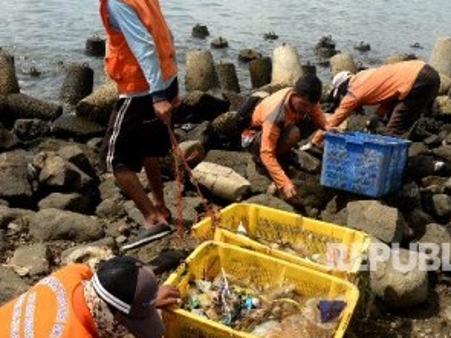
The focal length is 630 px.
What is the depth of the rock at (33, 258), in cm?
469.9
